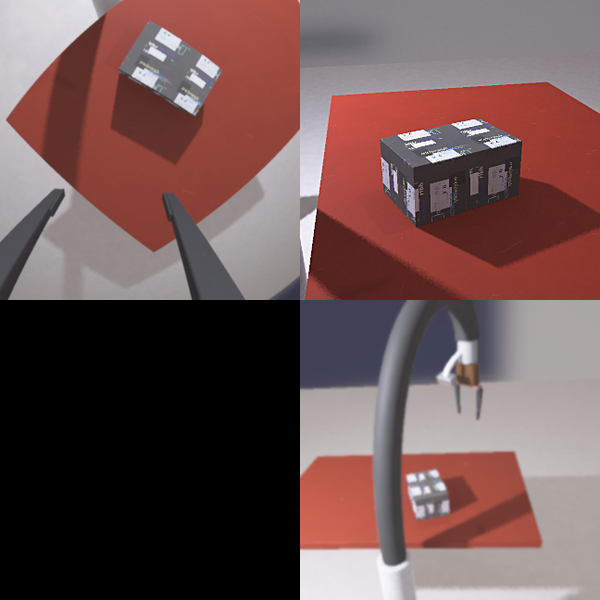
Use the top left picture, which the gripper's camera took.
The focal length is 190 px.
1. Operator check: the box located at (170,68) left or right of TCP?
That's right.
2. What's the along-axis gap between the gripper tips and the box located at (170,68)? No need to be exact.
Around 23 centimeters to go.
